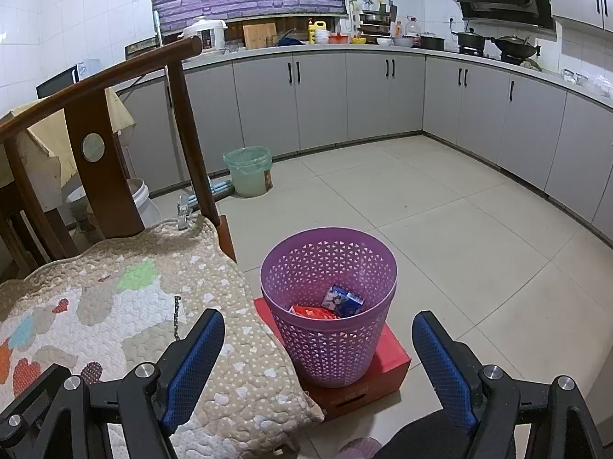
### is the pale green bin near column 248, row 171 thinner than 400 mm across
yep

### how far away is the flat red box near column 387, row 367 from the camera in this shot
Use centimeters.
53.7 cm

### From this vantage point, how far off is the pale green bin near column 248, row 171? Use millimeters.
1398 mm

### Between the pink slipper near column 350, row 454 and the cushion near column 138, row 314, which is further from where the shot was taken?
the pink slipper

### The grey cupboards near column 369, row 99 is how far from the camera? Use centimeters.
188.6 cm

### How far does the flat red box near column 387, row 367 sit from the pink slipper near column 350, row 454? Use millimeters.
215 mm

